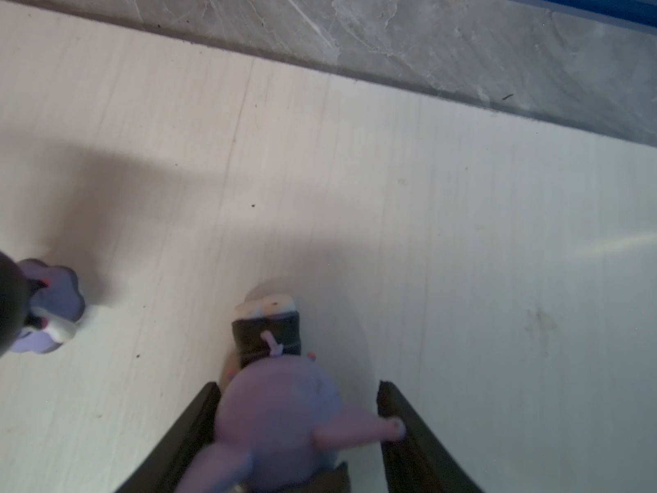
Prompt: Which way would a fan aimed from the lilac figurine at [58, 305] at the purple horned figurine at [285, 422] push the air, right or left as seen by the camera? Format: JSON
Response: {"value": "right"}

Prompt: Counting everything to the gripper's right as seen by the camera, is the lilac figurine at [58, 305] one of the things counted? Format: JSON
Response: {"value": "no"}

